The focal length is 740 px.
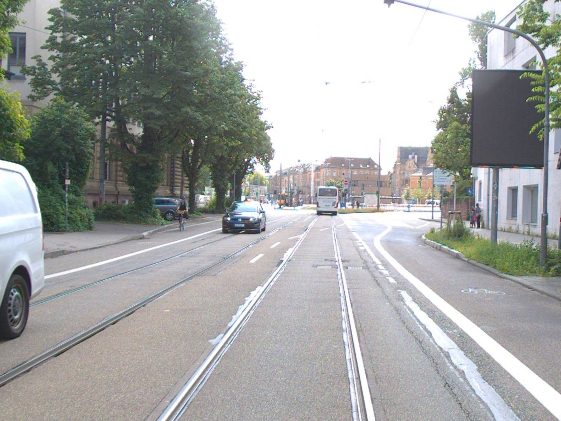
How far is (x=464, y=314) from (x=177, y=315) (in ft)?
13.2

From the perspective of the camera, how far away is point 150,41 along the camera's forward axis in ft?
131

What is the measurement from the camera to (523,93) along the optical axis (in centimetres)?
2400

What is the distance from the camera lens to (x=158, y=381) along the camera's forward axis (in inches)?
256

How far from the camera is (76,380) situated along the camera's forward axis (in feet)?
21.2

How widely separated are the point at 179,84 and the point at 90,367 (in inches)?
1399

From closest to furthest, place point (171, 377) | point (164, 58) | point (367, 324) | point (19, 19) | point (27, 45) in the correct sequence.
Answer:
point (171, 377) < point (367, 324) < point (19, 19) < point (27, 45) < point (164, 58)

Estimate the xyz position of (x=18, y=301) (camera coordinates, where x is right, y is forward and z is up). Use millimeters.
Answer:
(-2830, 8317, -934)

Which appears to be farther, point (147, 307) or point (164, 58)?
point (164, 58)

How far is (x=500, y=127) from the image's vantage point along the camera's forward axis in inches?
950

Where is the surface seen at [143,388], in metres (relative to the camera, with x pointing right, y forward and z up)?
(-1.11, 6.14, -1.38)

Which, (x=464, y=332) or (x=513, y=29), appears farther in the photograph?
(x=513, y=29)

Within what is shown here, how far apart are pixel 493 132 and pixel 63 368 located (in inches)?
782

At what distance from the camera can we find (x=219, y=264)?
59.9 ft

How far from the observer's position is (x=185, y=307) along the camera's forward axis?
10823 mm

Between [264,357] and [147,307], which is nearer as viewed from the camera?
[264,357]

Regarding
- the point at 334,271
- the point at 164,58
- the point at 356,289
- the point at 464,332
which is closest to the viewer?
the point at 464,332

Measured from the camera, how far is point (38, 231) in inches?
347

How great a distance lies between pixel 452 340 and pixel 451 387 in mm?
2156

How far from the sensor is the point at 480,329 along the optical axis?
9.18 m

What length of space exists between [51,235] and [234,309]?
2.76m

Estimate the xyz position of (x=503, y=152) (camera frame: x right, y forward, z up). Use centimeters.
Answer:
(741, 2414, 183)

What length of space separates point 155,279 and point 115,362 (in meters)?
7.38
